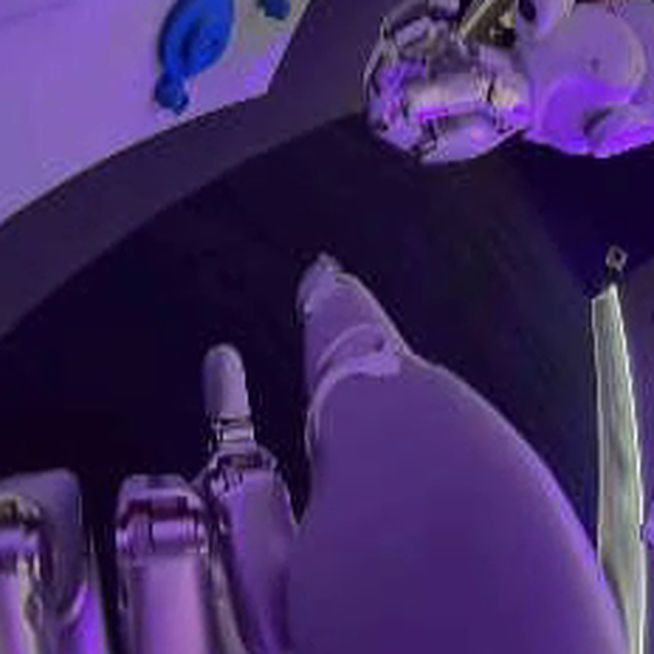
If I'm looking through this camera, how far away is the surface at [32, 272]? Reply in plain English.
The range from the camera to the surface at [32, 272] is 0.257 m.
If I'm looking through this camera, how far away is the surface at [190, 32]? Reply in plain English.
The range from the camera to the surface at [190, 32] is 0.226 m.
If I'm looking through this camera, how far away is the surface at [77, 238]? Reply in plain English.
The range from the camera to the surface at [77, 238] is 0.292 m.
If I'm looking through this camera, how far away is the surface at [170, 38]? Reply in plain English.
The range from the camera to the surface at [170, 38] is 0.217 m.
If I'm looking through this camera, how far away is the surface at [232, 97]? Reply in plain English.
The range from the camera to the surface at [232, 97] is 0.356 m.
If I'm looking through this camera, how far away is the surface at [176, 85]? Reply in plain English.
The range from the camera to the surface at [176, 85] is 0.253 m.
